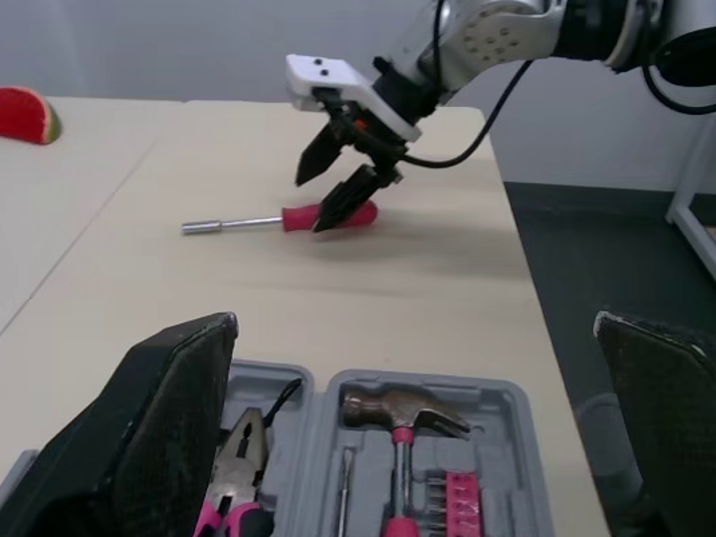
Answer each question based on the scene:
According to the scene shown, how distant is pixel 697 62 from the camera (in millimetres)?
327

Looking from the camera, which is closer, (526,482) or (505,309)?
(526,482)

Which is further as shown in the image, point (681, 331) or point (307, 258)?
point (307, 258)

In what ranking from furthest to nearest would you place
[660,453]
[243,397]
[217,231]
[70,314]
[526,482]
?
[217,231]
[70,314]
[243,397]
[526,482]
[660,453]

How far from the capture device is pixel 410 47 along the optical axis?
39.0cm

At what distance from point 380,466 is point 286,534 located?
0.058 metres

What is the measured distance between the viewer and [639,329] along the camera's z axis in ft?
0.281

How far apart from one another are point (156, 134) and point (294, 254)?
0.305 meters

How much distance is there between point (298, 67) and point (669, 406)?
0.359 m

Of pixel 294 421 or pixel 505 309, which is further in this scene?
pixel 505 309

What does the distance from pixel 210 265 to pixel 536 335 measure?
26.4cm

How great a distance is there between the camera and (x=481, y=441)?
0.988 ft

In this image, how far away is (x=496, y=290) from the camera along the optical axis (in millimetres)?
417

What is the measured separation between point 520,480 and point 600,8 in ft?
0.973

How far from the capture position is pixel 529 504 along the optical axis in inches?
10.07

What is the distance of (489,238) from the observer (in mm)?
473

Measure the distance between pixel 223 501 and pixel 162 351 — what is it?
0.714ft

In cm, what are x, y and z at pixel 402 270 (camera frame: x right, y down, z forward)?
(3.7, 0.2, 43.5)

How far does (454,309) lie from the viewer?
399 millimetres

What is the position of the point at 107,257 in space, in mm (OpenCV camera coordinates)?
(-211, -9, 450)

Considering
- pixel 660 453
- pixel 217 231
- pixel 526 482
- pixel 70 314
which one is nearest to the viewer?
pixel 660 453

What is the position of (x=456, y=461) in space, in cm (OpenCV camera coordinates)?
(5.2, 10.2, 27.3)

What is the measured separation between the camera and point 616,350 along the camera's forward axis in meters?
0.093
